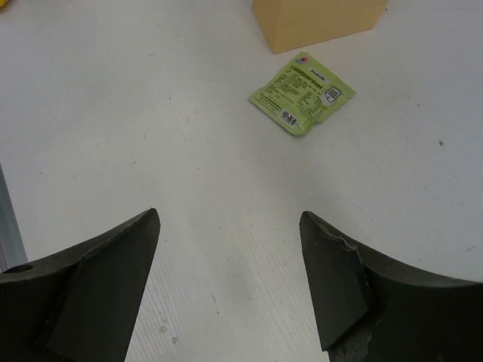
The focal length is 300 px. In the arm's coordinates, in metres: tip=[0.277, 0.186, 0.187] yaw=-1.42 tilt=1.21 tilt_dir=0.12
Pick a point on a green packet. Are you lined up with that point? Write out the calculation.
Green packet: at (304, 93)
Spot straight below the gripper: (223, 252)
Error right in the picture ≈ 0.092 m
Error up in the picture ≈ 0.188 m
Picture right, in the arm's axes = (cos(yaw), sin(yaw)) = (cos(-1.42), sin(-1.42)) = (0.150, -0.989)
Picture up, in the arm's axes = (-sin(yaw), cos(yaw)) = (0.989, 0.150)
Move = error right × picture right + error up × picture up = 0.092 × (0.150, -0.989) + 0.188 × (0.989, 0.150) = (0.200, -0.063) m
Goal = tip + move = (0.277, 0.186) + (0.200, -0.063) = (0.477, 0.123) m
Distance to move = √(0.200² + (-0.063)²) = 0.210 m
Lined up (within 0.02 m)? 0.210 ≥ 0.02, so no
